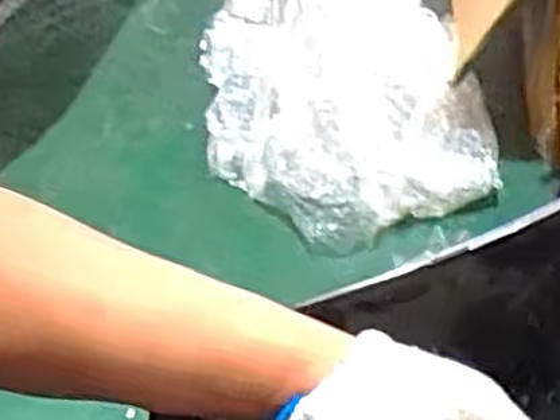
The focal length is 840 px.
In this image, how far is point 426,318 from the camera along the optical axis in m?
0.491

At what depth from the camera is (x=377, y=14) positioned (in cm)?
108.1

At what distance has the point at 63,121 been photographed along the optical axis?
3.963 ft

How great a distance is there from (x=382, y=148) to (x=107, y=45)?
23.15 inches

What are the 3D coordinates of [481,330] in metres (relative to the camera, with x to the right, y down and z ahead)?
(0.124, 0.074, 0.504)

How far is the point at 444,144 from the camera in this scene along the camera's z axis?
1005 millimetres

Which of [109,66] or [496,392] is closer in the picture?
[496,392]

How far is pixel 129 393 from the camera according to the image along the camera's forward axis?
0.425 metres

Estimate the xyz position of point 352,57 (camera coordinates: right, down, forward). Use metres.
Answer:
(0.092, -0.186, 1.056)

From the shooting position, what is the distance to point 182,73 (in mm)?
1303

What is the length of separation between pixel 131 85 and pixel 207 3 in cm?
22.4

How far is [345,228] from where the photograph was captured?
1.009 meters

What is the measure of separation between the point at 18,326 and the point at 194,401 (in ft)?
0.288

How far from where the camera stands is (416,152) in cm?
100.6

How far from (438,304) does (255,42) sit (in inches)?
32.73

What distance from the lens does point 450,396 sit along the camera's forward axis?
38.2 centimetres

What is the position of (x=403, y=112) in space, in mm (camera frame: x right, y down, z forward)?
(148, -115, 1003)

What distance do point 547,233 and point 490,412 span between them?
13.2 cm

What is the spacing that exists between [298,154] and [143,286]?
61.0 centimetres
